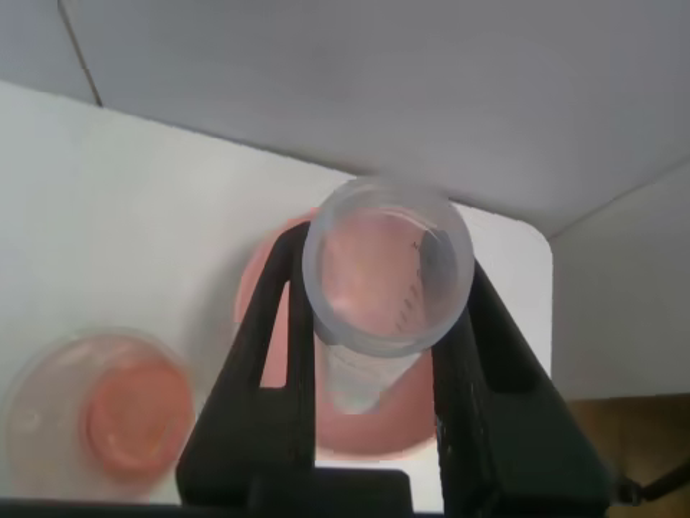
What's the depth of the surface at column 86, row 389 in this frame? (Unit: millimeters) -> 287 millimeters
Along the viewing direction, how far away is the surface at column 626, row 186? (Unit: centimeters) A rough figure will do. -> 35 centimeters
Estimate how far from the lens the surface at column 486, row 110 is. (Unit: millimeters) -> 295 millimeters
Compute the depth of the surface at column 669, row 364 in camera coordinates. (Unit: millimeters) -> 421 millimeters
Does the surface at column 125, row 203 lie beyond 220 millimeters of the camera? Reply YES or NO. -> YES
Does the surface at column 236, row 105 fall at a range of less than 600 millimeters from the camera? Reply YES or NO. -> YES
